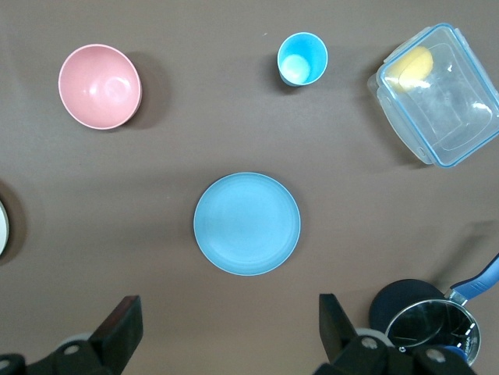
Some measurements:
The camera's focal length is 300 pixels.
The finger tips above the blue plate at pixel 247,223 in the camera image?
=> No.
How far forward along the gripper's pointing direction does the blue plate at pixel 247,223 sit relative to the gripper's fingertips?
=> Approx. 420 mm.
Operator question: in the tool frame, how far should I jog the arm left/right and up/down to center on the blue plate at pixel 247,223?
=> 7 mm to the right and 57 mm down.
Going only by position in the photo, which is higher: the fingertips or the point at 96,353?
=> The fingertips.
